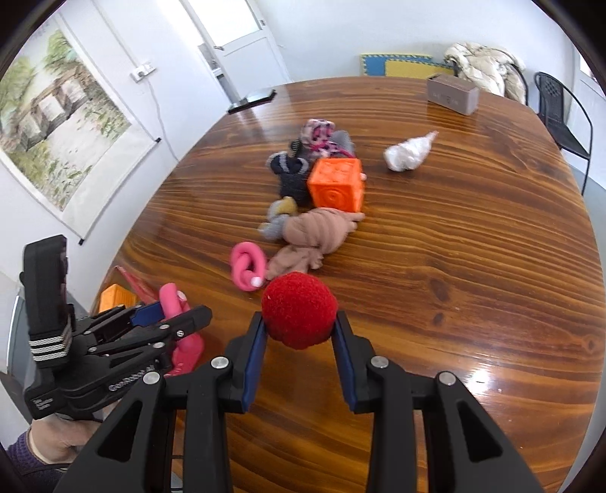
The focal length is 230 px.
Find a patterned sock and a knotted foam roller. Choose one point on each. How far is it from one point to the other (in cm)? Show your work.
Patterned sock: pixel (318, 137), depth ≈ 25.1 cm
Knotted foam roller: pixel (248, 271), depth ≈ 25.0 cm
Gap in the image plane ≈ 17.8 cm
Depth gap = 25.1 − 25.0 = 0.1 cm
Total distance = √(gap in the image plane² + depth gap²) = √(17.8² + 0.1²) = 17.8 cm
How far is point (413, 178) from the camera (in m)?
0.260
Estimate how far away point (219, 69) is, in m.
1.044
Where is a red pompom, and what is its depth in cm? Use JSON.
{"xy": [299, 317], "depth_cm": 10.3}
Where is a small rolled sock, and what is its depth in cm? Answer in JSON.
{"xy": [275, 222], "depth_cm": 25.1}
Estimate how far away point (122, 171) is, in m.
0.883
